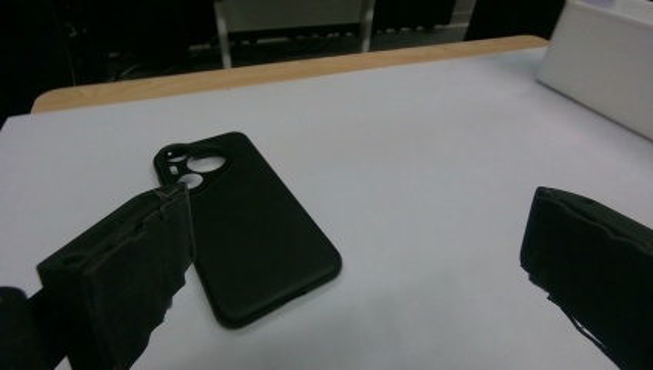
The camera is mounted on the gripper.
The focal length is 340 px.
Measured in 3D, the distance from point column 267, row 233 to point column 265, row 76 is 29.2 centimeters.
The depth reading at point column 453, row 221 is 24.0 centimeters.
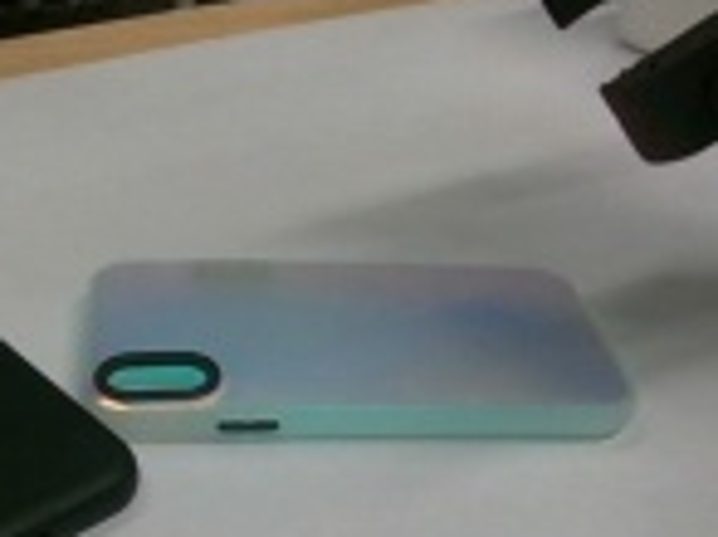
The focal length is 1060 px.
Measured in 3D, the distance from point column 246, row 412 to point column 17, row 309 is 8.7 centimeters.
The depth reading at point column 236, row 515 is 24.7 centimeters.
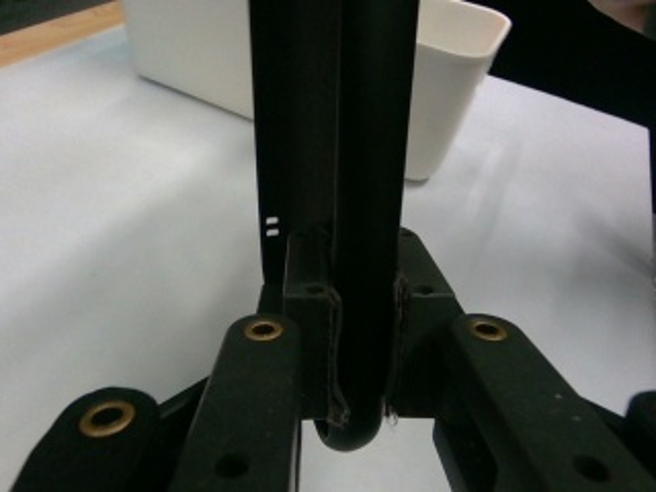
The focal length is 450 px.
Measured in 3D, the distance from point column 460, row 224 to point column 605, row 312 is 9.5 centimeters.
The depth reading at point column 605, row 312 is 25.9 centimeters.
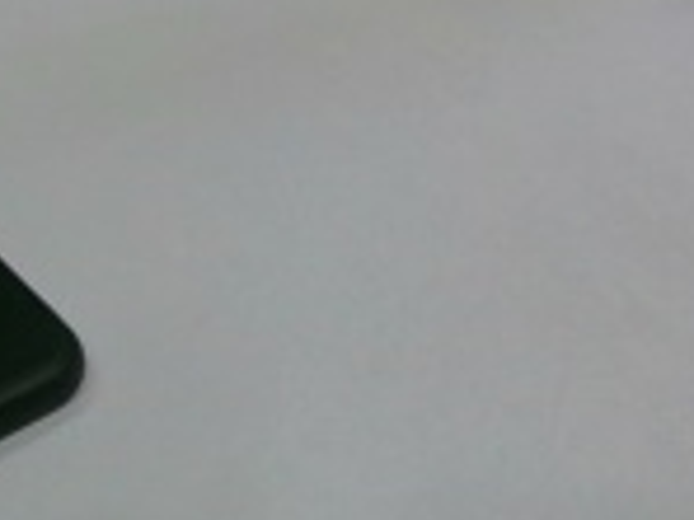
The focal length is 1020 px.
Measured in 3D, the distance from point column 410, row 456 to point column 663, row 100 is 17.8 centimeters.
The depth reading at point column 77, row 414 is 21.6 centimeters.
